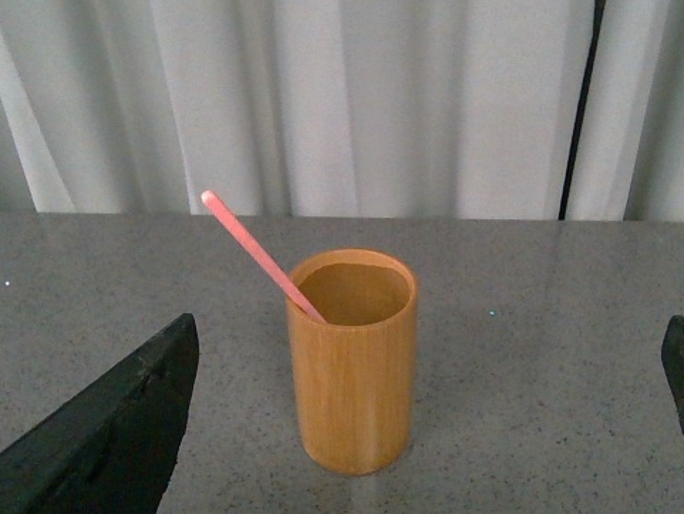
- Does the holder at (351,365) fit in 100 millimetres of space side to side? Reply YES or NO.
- YES.
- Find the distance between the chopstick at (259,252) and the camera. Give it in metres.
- Around 0.301 metres.
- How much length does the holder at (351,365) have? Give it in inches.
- Around 5.8 inches.
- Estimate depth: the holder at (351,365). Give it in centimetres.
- Around 32.1 centimetres.
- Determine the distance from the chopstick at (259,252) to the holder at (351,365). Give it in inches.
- Around 3.3 inches.
